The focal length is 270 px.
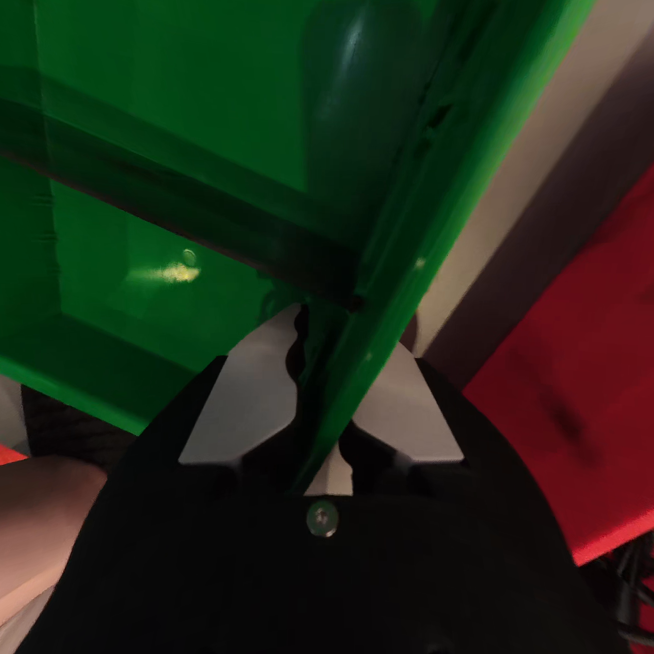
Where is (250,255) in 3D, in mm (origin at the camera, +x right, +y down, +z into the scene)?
(-28, -26, 99)

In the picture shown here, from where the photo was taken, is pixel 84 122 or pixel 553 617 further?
pixel 84 122

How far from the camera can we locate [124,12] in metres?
0.122

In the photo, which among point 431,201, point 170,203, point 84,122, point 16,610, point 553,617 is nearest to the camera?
point 553,617

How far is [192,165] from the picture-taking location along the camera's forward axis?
14.3 centimetres

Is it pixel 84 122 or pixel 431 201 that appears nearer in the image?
pixel 431 201

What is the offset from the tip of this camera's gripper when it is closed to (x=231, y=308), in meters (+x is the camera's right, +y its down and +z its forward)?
(-0.060, -0.005, 0.031)

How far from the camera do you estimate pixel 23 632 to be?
241 millimetres

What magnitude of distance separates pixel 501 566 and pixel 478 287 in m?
0.126

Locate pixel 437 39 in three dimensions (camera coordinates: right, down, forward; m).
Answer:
(0.043, -0.112, 0.106)

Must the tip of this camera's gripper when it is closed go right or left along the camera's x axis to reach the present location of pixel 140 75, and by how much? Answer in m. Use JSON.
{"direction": "left", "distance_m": 0.088}

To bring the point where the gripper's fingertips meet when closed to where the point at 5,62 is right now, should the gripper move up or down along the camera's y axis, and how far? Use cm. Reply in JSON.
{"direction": "up", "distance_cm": 11.6}

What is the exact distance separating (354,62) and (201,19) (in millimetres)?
69

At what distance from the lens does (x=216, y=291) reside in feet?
0.568

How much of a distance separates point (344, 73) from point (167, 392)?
205 millimetres

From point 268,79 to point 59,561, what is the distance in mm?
353

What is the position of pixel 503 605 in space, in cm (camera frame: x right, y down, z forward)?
(2.6, 4.1, 4.1)

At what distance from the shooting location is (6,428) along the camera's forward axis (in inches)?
11.44

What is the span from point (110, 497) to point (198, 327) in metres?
0.141

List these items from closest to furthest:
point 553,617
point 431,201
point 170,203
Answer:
point 553,617
point 431,201
point 170,203

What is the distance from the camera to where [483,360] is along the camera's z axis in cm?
15.9

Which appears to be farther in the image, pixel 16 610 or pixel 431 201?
pixel 16 610

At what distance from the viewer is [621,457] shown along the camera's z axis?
0.221 ft

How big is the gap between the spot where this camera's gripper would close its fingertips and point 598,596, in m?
0.222

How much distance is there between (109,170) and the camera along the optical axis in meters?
0.121

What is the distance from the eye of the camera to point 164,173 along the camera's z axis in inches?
5.62
